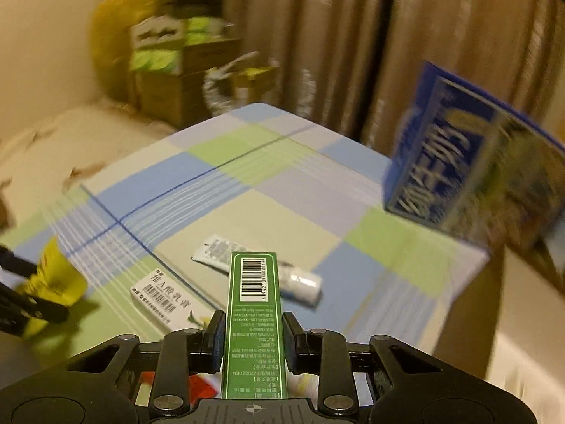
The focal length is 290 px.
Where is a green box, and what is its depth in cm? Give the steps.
Position in the image: (254, 322)
Edges: (226, 324), (282, 325)
Apparent size = sqrt((282 - 226)**2 + (325 - 324)**2) = 56 px
True size ~ 2.4 cm
Distance = focal length * true size / apparent size = 290 * 2.4 / 56 = 12.4 cm
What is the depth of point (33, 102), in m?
1.091
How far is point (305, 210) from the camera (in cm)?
37.8
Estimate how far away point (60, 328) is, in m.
0.231
